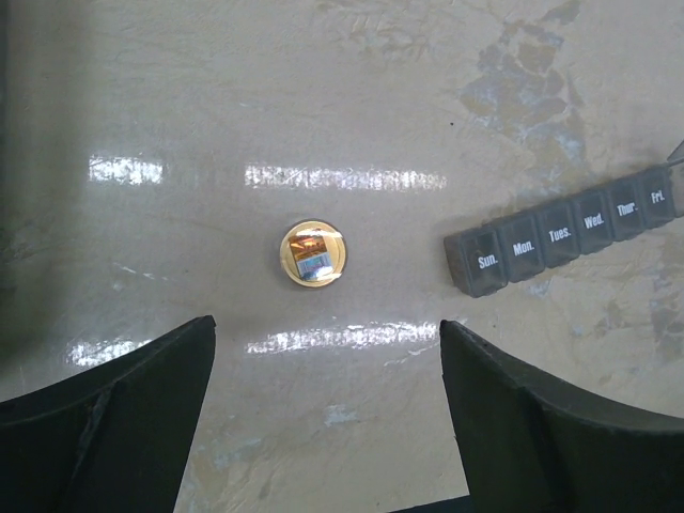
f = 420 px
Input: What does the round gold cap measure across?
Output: Somewhere near 36 millimetres.
